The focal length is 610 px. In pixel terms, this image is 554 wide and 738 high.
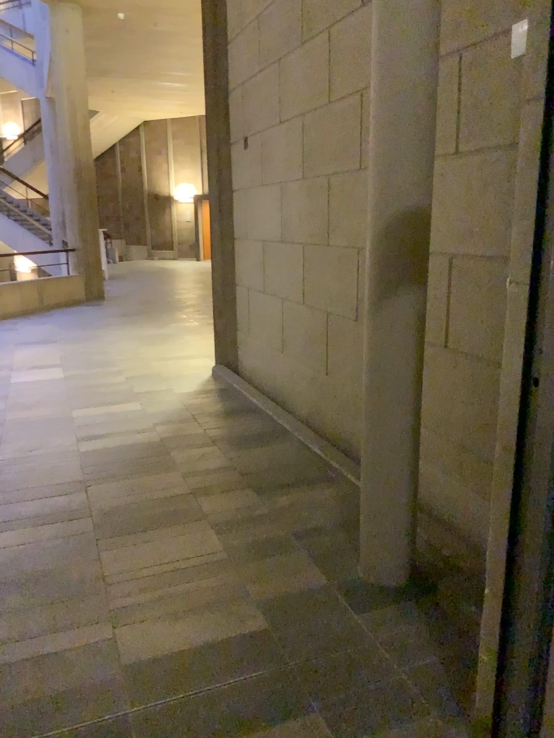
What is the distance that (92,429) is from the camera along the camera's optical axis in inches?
163

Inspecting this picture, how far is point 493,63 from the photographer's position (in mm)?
2254

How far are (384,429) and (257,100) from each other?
3264 mm

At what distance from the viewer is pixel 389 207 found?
2.05m

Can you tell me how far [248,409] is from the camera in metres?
4.59

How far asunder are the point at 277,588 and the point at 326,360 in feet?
5.59

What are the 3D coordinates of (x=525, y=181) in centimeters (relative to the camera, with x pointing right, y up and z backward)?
(53, 38, -132)

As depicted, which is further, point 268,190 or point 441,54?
point 268,190

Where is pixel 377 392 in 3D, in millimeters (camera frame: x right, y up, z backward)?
(366, -112, -2201)

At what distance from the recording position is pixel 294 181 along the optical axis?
13.1 ft

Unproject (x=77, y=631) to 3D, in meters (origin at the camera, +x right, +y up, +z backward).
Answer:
(-0.68, -0.93, -2.11)

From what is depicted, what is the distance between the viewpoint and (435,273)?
2.60 m

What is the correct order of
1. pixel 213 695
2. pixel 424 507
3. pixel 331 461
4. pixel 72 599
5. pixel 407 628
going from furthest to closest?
pixel 331 461
pixel 424 507
pixel 72 599
pixel 407 628
pixel 213 695

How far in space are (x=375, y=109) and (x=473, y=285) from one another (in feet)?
2.72

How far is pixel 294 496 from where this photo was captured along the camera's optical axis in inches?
124

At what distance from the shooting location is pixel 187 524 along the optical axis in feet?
9.35

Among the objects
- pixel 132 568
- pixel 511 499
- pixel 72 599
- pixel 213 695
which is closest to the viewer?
pixel 511 499

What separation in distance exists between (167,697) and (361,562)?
0.88 meters

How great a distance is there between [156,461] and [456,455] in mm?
1771

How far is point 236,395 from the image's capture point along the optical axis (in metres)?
4.93

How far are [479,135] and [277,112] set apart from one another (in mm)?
2202

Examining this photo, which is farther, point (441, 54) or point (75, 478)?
point (75, 478)

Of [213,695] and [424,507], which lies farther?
[424,507]
